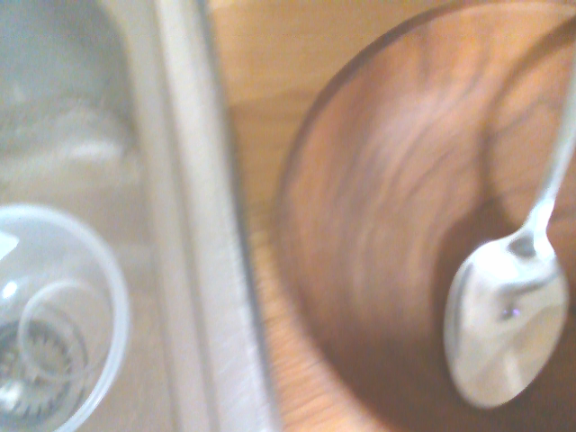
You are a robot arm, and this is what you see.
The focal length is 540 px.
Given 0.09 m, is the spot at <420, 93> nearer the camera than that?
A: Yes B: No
B
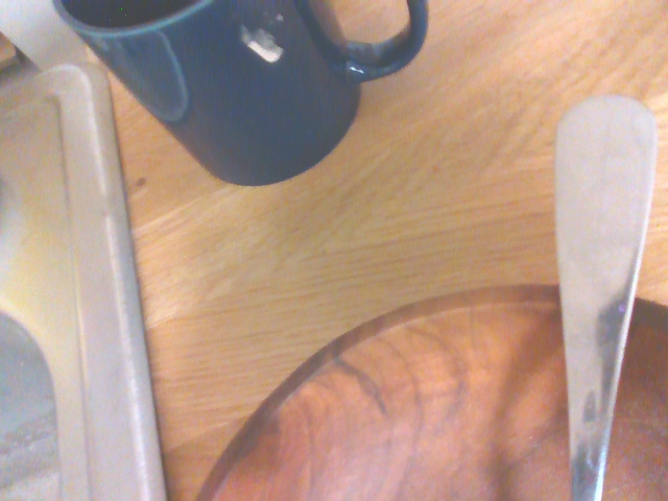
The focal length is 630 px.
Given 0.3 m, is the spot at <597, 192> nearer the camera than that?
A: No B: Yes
B
